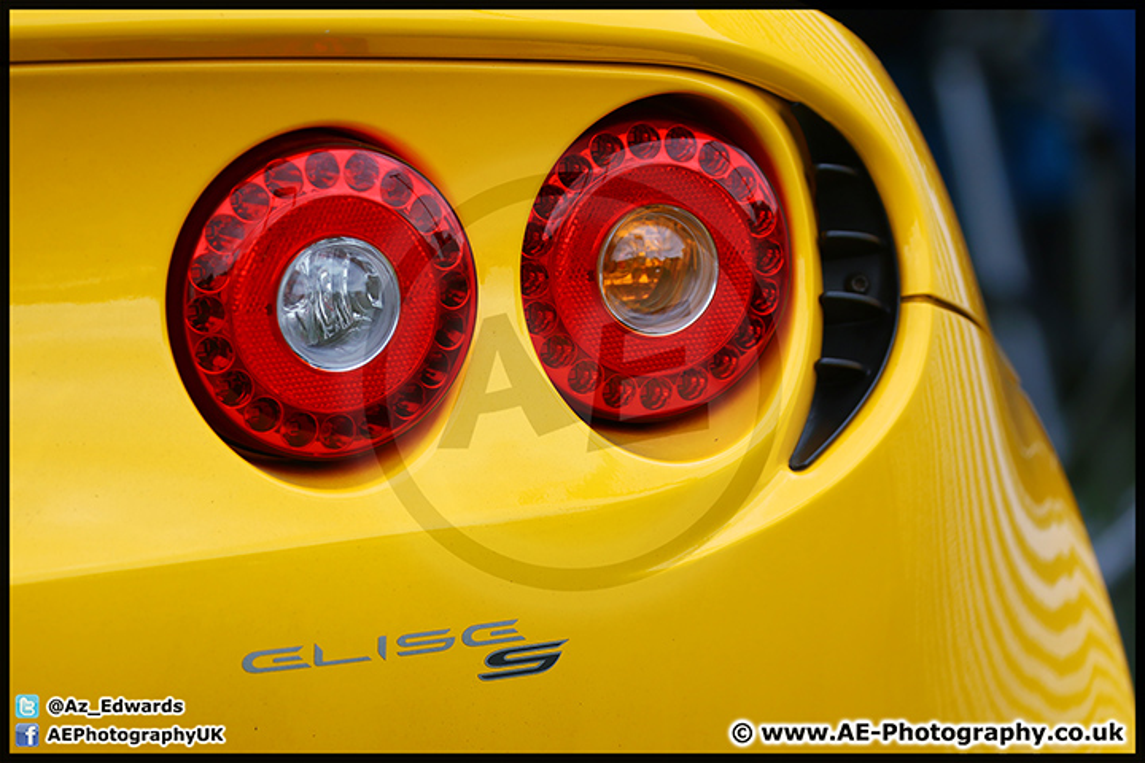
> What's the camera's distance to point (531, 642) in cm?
56.2 cm.
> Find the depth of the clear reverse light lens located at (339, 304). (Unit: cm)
56.7 cm.
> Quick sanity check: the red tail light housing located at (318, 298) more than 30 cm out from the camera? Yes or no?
Yes.
